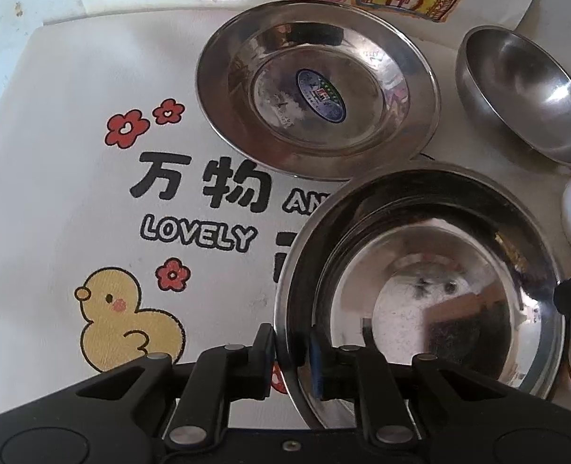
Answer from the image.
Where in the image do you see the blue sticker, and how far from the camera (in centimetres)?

(317,90), 23.6 cm

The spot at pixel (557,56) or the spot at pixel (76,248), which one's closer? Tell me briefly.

The spot at pixel (76,248), by the look of it.

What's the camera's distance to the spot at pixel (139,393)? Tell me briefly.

It's about 7.1 cm away.

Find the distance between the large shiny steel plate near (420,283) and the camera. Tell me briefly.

The depth is 18.2 cm.

